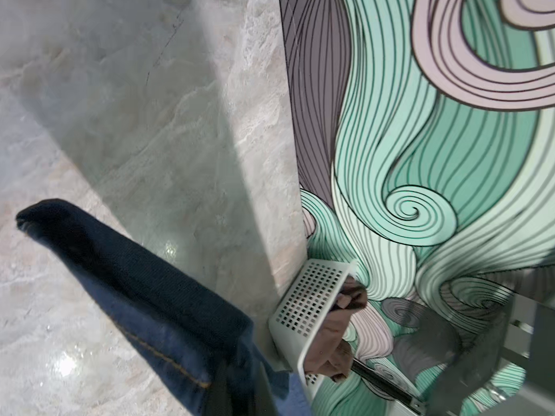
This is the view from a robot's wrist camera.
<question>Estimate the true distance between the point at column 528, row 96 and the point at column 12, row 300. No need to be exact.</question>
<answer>49 cm</answer>
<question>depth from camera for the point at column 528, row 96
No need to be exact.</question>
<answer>31 cm</answer>
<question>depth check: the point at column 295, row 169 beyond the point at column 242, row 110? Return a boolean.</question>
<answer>true</answer>
